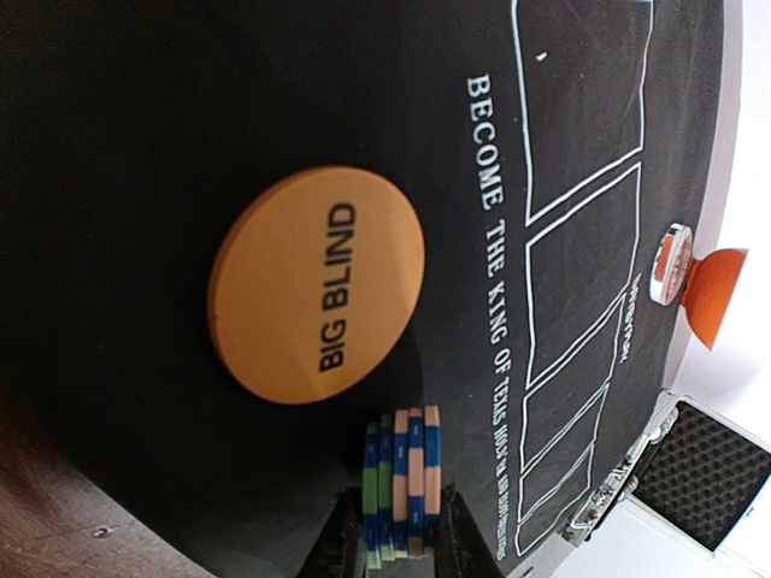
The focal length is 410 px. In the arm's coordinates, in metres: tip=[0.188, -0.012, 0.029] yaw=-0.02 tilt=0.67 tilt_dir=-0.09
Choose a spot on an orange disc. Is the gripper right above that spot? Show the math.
Orange disc: at (317, 276)
Spot straight below the gripper: (359, 463)
Offset right in the picture ≈ -0.007 m
Offset up in the picture ≈ 0.060 m
Picture right, in the arm's axes = (cos(yaw), sin(yaw)) = (cos(-0.02), sin(-0.02)) = (1.000, -0.020)
Picture up, in the arm's axes = (-sin(yaw), cos(yaw)) = (0.020, 1.000)
Move = offset right · picture right + offset up · picture up = -0.007 · (1.000, -0.020) + 0.060 · (0.020, 1.000) = (-0.006, 0.060) m
Target = tip + move = (0.188, -0.012) + (-0.006, 0.060) = (0.182, 0.048) m
Distance to move = √((-0.006)² + 0.060²) = 0.060 m
Lined up (within 0.02 m)? 0.060 ≥ 0.02, so no
